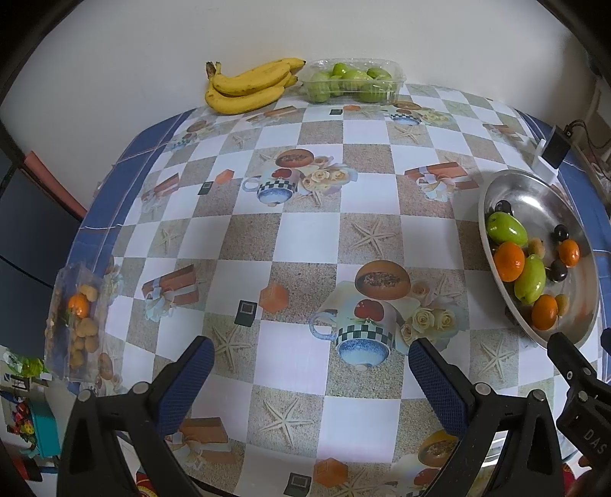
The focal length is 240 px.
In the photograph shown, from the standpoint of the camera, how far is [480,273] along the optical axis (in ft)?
0.65

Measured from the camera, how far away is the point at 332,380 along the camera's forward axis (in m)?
0.19

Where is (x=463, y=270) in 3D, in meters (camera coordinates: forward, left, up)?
(0.202, -0.157, -0.002)

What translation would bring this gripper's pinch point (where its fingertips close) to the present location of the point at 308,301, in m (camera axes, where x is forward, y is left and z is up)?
(0.087, 0.001, 0.005)

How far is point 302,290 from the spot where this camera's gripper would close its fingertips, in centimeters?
9.5

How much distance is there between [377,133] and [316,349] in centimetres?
30.1

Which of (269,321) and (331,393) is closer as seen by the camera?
(331,393)

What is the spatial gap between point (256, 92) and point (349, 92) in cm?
18.2

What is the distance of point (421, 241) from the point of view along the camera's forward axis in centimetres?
22.3

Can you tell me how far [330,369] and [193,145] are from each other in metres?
0.45

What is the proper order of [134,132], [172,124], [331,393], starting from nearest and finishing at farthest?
[331,393]
[172,124]
[134,132]

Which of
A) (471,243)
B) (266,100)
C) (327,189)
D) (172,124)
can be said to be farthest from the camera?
(172,124)

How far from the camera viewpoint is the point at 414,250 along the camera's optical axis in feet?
0.72

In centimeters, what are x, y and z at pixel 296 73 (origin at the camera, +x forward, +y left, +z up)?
(38.1, 2.8, 42.8)

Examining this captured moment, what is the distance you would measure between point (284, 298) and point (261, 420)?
12.0cm

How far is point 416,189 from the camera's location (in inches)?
9.75

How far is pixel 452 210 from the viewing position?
230mm

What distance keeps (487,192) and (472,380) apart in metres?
0.20

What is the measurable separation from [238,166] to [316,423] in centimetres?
33.7

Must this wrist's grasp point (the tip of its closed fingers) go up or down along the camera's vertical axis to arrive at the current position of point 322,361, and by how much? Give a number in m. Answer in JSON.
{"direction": "down", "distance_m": 0.046}

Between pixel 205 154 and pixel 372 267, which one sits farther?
pixel 205 154

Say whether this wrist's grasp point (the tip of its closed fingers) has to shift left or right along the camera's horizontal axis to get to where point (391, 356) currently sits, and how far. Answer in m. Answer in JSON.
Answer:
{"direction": "right", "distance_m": 0.072}

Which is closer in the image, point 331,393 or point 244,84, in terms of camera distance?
point 331,393

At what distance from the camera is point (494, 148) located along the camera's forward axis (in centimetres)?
25.8

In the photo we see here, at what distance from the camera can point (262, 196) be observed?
0.917 feet

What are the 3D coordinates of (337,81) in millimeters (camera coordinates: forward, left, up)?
(303, -48, 319)

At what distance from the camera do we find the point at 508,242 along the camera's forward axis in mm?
172
